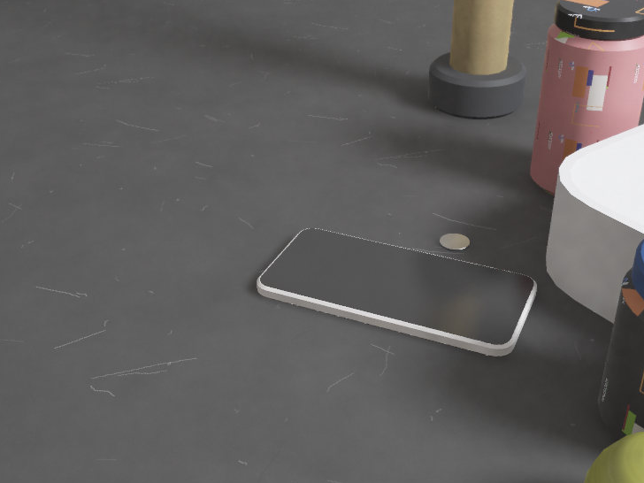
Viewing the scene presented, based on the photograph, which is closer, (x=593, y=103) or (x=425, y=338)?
(x=425, y=338)

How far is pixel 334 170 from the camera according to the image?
67.2 centimetres

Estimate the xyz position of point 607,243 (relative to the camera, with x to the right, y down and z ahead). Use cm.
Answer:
(16.0, 0.1, 48.9)

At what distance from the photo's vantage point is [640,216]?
601 mm

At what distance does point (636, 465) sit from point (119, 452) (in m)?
0.24

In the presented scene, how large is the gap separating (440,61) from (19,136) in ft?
1.21

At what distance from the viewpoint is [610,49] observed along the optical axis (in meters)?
0.56

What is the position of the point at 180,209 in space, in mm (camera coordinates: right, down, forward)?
(-102, -23, 624)

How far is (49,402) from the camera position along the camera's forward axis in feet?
1.49

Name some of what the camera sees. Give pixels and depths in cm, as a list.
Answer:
- jar (590, 76): 57.1 cm
- phone (402, 290): 52.1 cm
- coin (455, 242): 57.7 cm

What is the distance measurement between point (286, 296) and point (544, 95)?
0.24 metres

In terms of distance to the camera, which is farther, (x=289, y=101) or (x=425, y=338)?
(x=289, y=101)

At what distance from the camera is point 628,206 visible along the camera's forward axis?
0.60m

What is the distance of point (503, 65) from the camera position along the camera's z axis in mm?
747

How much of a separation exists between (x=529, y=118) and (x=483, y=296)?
28.3cm

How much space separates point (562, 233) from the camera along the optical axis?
521mm

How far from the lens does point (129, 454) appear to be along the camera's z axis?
1.384ft
